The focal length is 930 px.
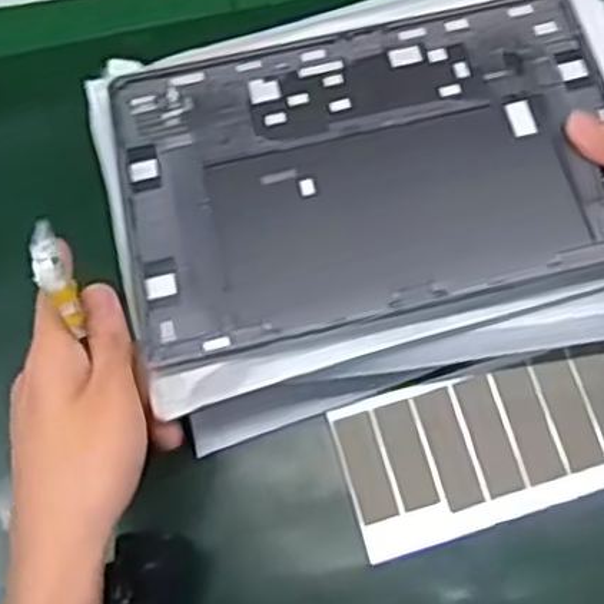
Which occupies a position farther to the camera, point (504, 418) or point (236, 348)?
point (504, 418)

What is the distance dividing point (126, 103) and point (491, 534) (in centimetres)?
29.1

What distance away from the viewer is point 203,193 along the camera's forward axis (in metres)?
0.47

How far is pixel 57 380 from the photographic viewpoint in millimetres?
420

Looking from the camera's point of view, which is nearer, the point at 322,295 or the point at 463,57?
the point at 322,295

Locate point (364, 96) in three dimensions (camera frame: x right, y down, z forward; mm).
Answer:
(33, -109, 488)

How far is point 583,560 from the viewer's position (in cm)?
46.2

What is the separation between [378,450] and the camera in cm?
49.1

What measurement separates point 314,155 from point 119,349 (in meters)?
0.14

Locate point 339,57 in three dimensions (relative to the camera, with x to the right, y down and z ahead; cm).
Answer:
(2.1, -13.2, 50.0)

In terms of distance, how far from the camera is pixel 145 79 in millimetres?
503

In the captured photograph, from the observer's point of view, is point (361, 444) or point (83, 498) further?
point (361, 444)

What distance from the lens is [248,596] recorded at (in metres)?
0.47

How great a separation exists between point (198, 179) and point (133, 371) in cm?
10.2

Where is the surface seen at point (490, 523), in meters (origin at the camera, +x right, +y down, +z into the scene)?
(0.096, 0.112, 0.473)

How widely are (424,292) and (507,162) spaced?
0.283 ft

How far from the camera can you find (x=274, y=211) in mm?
467

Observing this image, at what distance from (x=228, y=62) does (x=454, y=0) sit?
0.13 metres

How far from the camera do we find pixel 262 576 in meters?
0.48

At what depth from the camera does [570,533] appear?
46.5cm

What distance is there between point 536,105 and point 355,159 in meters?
0.10
